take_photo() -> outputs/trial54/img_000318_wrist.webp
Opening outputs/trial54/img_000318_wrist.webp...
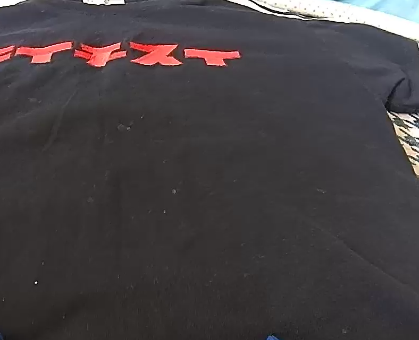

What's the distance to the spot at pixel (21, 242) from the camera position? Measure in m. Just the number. 0.161
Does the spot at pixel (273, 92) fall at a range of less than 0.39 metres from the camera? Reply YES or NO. YES
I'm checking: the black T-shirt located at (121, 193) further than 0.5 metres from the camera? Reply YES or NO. NO
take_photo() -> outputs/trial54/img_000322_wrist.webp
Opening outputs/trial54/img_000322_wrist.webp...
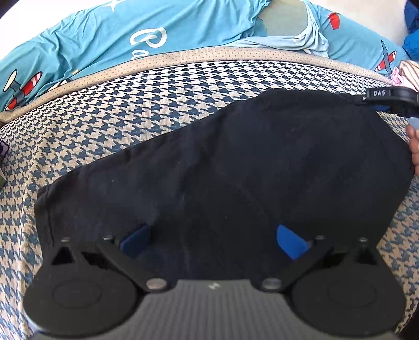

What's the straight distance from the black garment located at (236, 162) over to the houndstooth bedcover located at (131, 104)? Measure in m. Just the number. 0.185
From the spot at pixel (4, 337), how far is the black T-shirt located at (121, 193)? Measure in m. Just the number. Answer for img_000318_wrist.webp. 0.090
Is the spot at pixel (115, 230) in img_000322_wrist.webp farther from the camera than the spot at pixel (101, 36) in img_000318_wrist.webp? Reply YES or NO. NO
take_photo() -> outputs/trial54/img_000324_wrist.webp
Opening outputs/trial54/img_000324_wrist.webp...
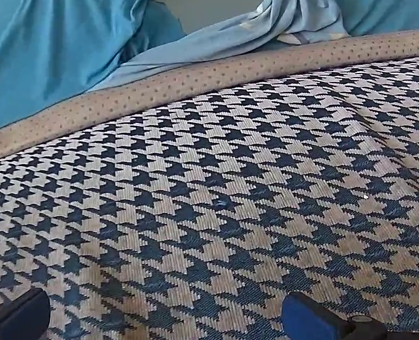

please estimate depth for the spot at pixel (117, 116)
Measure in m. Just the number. 0.353
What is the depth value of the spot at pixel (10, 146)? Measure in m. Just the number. 0.345
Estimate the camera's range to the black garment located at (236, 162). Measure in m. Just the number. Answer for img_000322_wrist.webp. 0.186
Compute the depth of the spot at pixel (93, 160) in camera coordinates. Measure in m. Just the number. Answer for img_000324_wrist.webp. 0.297
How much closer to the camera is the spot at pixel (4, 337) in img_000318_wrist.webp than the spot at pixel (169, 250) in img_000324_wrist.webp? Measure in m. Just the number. 0.087
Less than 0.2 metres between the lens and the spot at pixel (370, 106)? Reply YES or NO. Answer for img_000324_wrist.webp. NO
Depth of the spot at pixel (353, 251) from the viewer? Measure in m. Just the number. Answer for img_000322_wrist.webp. 0.075
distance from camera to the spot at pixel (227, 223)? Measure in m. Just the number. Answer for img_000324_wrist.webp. 0.221
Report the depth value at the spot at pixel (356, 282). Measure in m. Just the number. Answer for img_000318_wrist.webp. 0.173
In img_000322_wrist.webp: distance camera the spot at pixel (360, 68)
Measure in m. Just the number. 0.393
